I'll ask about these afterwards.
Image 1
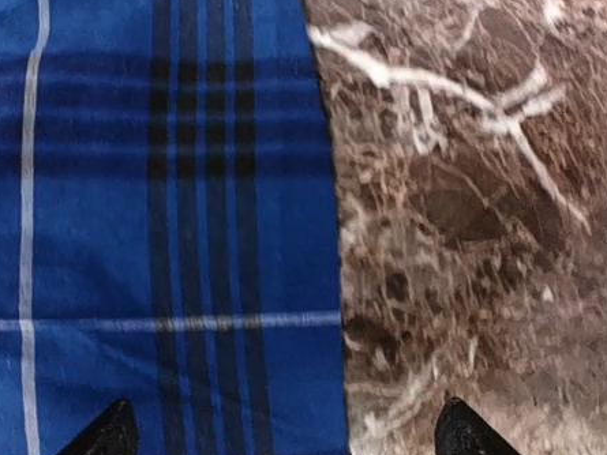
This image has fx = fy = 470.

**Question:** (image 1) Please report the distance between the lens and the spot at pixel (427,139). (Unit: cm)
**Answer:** 14.4 cm

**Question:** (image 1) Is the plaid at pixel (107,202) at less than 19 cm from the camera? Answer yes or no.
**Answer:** Yes

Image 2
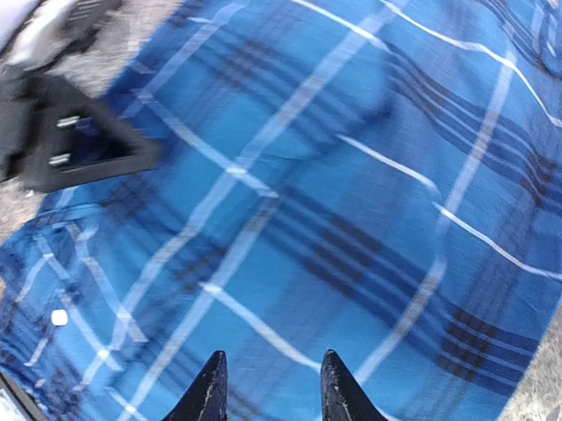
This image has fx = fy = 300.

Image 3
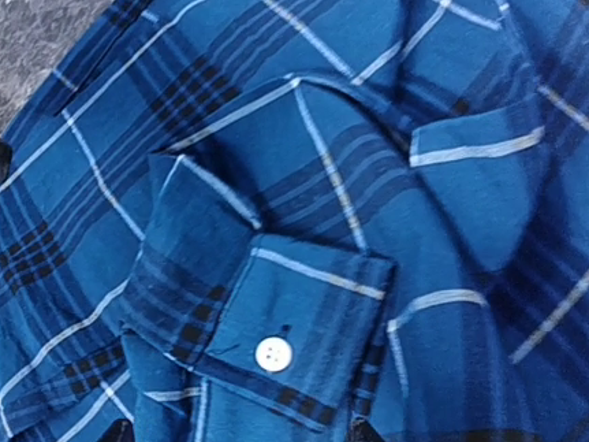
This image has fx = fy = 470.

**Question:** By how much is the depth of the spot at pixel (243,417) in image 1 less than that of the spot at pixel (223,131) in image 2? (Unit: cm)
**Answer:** 5.7 cm

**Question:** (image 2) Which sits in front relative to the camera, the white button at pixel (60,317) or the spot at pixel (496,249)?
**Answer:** The spot at pixel (496,249)

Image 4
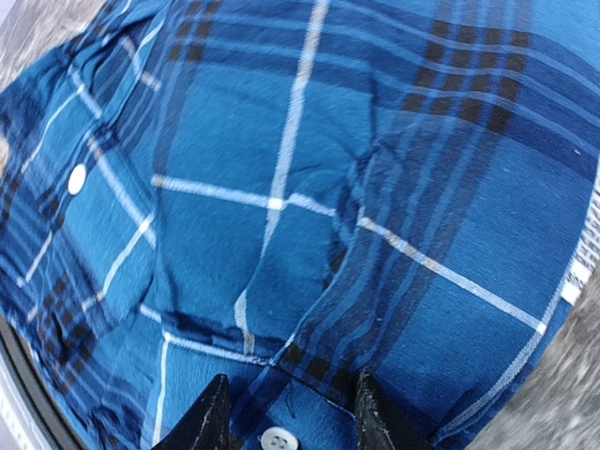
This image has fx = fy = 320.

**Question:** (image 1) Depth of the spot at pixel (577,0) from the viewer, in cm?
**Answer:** 13.6 cm

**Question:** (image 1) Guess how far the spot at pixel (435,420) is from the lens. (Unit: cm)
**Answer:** 14.6 cm

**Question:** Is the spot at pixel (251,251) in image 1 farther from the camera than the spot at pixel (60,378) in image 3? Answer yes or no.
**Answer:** No

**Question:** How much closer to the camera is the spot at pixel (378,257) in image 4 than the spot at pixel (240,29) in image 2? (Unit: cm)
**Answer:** 10.3 cm

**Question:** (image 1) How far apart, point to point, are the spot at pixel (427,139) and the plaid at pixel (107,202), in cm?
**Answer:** 10.0 cm

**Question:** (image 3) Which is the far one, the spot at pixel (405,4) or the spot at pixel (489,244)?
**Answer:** The spot at pixel (405,4)

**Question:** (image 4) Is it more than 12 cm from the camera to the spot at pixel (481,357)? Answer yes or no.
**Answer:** No

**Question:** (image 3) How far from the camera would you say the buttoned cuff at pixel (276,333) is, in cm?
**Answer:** 16.8 cm

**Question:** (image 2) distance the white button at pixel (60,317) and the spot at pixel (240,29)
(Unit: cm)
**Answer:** 26.8 cm

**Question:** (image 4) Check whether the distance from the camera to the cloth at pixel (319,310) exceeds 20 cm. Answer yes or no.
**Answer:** No

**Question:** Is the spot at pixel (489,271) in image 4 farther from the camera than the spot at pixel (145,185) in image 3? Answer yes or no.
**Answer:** No

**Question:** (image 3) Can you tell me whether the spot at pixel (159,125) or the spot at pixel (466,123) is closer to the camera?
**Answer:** The spot at pixel (466,123)

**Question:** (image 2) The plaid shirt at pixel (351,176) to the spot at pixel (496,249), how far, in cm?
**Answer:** 10.3 cm

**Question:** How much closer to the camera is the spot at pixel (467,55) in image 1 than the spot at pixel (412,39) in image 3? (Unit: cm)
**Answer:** 6.3 cm

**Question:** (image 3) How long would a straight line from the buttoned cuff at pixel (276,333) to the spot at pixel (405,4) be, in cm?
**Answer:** 15.3 cm

